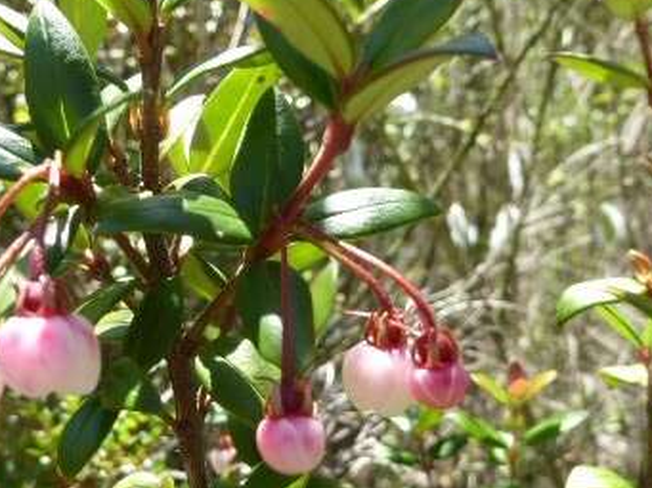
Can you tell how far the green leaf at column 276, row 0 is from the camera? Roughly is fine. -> Around 5 inches.
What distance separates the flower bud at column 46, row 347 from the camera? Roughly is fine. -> Around 5 inches.
